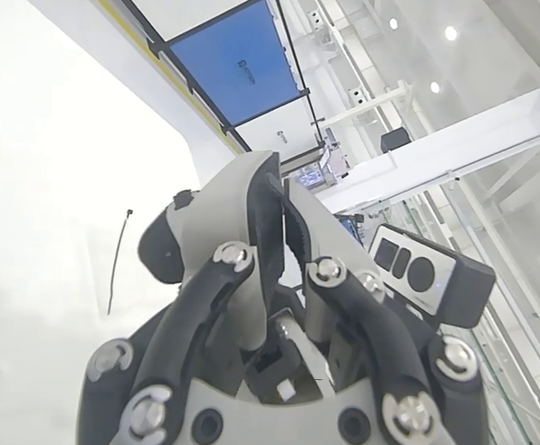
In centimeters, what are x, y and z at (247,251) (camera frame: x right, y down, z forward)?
(-0.6, 0.8, 9.8)

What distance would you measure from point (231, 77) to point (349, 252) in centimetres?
304.6

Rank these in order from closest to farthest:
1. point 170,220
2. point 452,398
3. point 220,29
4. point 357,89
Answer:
point 452,398 < point 170,220 < point 220,29 < point 357,89

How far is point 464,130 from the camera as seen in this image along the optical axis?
9.679 ft

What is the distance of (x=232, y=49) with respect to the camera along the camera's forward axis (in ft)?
8.502

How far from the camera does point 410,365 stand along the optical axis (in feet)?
0.231

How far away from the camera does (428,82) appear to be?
4.657m

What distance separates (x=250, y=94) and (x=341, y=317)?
128.54 inches

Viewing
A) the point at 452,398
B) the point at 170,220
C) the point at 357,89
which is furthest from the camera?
the point at 357,89

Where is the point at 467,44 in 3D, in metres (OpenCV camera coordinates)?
(2.259, -2.023, 3.699)

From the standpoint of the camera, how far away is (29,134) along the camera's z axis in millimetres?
332

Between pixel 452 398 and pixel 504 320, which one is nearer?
pixel 452 398

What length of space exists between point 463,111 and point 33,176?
4.869 m

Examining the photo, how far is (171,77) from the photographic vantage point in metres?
2.590

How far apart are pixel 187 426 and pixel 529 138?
3.484 m

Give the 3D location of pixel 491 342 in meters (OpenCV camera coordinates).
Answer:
(3.140, 1.677, 5.074)

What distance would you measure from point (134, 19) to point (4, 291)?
245.6 cm

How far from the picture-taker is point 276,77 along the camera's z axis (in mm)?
2999

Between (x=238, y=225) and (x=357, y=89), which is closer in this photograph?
(x=238, y=225)

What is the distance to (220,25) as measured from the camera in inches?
93.37

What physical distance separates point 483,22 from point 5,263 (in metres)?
4.504

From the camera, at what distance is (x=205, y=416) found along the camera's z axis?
0.225ft
